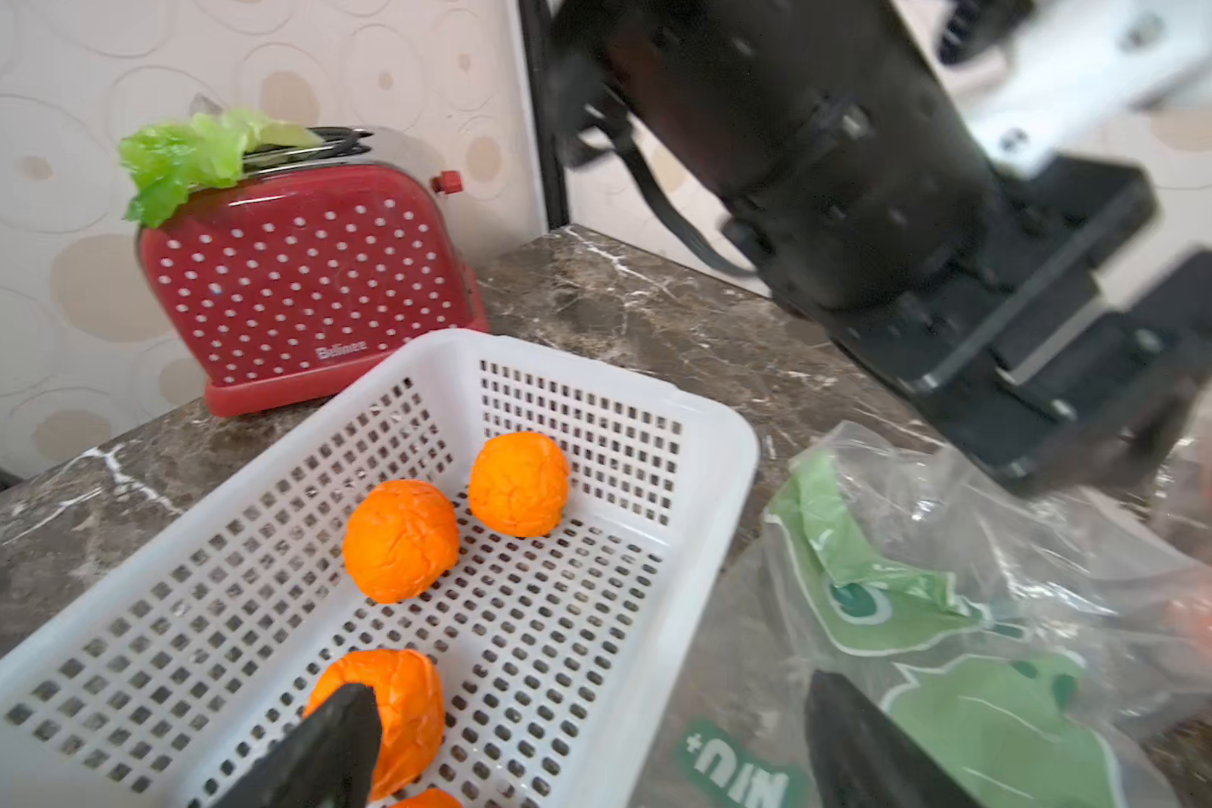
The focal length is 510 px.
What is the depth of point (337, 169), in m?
0.417
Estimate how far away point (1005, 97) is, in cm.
14.0
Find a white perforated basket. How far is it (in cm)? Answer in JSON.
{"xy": [723, 466], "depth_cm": 29.8}
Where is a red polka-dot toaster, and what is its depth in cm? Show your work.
Pixel: (309, 277)
Endpoints: (175, 330), (444, 222)
Size in the image = √((444 − 175)² + (330 − 222)²) = 290 px
Physical size ≈ 24.5 cm
Depth = focal length × physical size / size in the image = 510 × 24.5 / 290 = 43.1 cm
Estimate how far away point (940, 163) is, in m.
0.127
